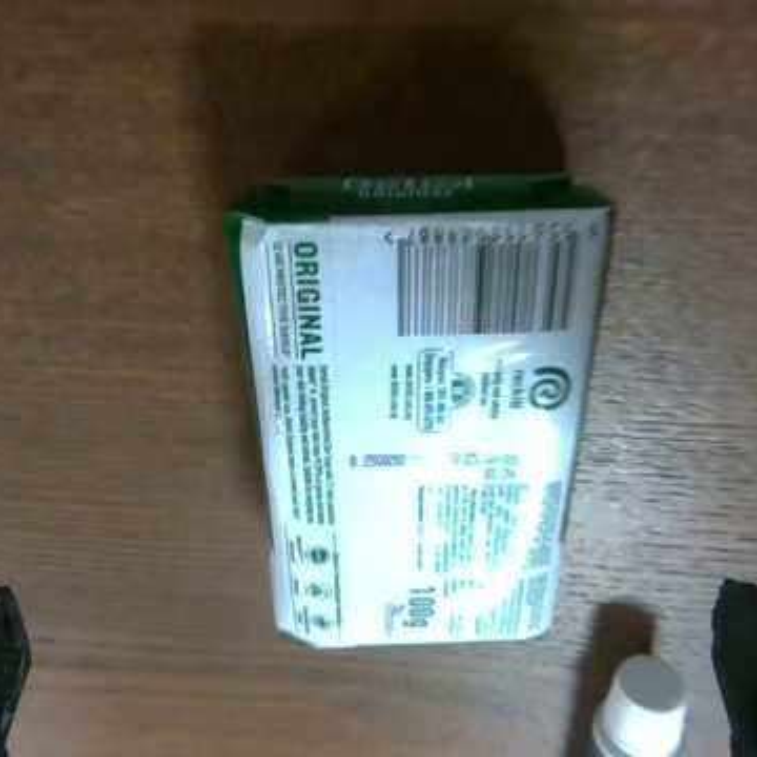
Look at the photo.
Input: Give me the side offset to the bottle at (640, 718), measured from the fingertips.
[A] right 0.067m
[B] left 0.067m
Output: A
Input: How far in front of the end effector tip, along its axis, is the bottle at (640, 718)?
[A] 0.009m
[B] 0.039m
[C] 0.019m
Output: B
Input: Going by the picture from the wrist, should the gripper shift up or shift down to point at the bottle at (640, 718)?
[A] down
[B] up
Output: A
